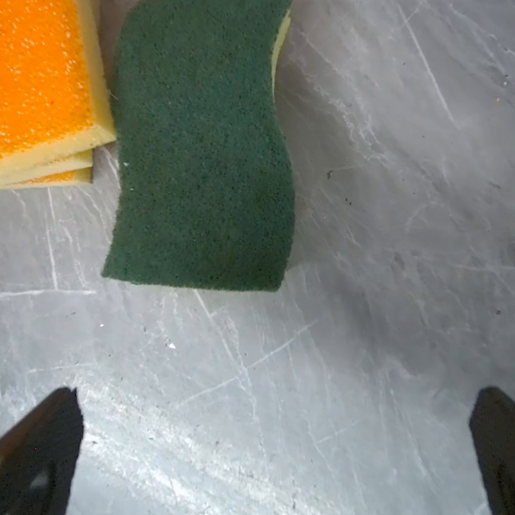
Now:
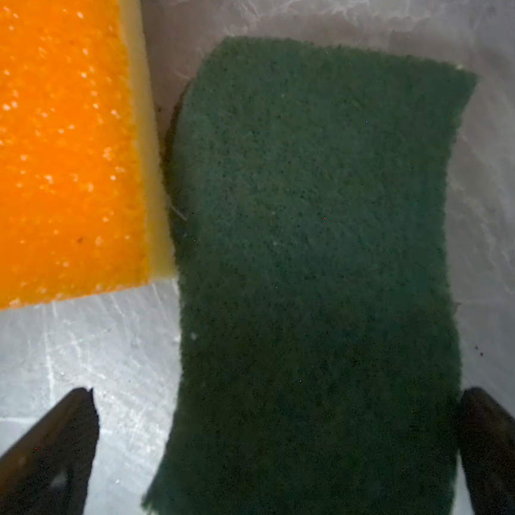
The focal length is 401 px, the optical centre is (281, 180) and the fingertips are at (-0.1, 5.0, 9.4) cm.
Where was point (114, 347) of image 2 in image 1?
[95, 233]
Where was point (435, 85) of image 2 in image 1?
[257, 1]
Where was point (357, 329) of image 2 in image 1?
[219, 142]
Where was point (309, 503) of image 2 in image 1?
[195, 246]
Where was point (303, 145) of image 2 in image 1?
[183, 46]
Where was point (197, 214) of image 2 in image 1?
[125, 95]
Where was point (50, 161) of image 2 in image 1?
[34, 65]
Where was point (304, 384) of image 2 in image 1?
[189, 178]
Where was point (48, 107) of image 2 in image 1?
[32, 37]
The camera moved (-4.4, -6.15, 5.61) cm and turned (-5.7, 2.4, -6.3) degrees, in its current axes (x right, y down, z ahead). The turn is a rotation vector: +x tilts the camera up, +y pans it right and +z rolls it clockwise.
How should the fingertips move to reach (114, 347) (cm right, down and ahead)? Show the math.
Match in image 1: (95, 233)
Lens distortion: small
Corrected for the turn = (95, 233) rotated by (5.7, -2.4, 6.3) degrees = (73, 172)
Parallax in y = 172 - 347 = -175 px
Pixels from centre = 172 - 180 = -8 px
Depth = (focal length · move down - pixels from centre · move ahead) / parallax = (401 · (-6.15) - (-8) · 5.61) / (-175) = (-2466.15 - (-44.88)) / (-175) = -2421.27 / (-175) = 13.8 cm
Right of the camera ≈ -5.8 cm
Down from the camera ≈ 5.4 cm
From the fingertips = (right, down, depth) - fingertips = (-5.8, 5.4, 13.8) - (-0.1, 5.0, 9.4) = (-5.7, 0.4, 4.4) cm
Is that point where the fingertips would close? no
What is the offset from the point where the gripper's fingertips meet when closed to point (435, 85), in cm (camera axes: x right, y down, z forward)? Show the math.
Match in image 1: (257, 1)
Lens distortion: small
Corrected for the turn = (257, 1) rotated by (5.7, -2.4, 6.3) degrees = (262, -52)
Parallax in x = 262 - 435 = -173 px
Pixels from centre = 262 - 281 = -19 px
Depth = (focal length · move right - pixels from centre · move ahead) / parallax = (401 · (-4.4) - (-19) · 5.61) / (-173) = (-1764.4 - (-106.59)) / (-173) = -1657.81 / (-173) = 9.6 cm
Right of the camera ≈ 3.7 cm
Down from the camera ≈ -2.1 cm
From the fingertips = (right, down, depth) - fingertips = (3.7, -2.1, 9.6) - (-0.1, 5.0, 9.4) = (3.8, -7.1, 0.2) cm
Is that point where the fingertips would close? no
